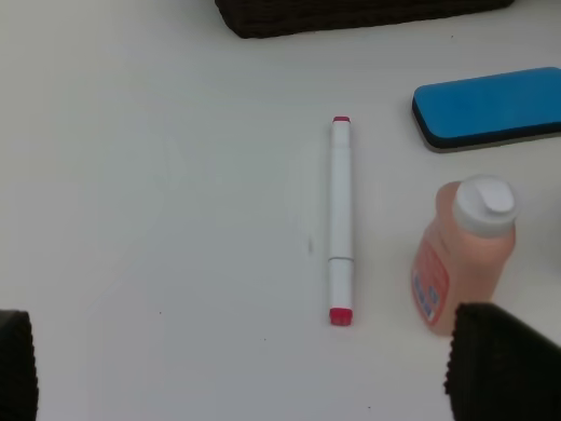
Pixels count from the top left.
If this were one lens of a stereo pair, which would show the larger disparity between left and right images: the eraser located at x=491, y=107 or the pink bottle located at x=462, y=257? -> The pink bottle.
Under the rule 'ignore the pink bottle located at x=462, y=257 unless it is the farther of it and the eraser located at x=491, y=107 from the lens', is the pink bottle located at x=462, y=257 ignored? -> Yes.
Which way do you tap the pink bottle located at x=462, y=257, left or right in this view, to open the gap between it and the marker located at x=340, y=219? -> Right.
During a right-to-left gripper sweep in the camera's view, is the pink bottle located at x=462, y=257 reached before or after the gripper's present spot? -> Before.
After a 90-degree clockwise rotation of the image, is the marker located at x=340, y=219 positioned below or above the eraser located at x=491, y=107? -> Above.
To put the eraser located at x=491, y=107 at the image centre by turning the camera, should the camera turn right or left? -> Right.
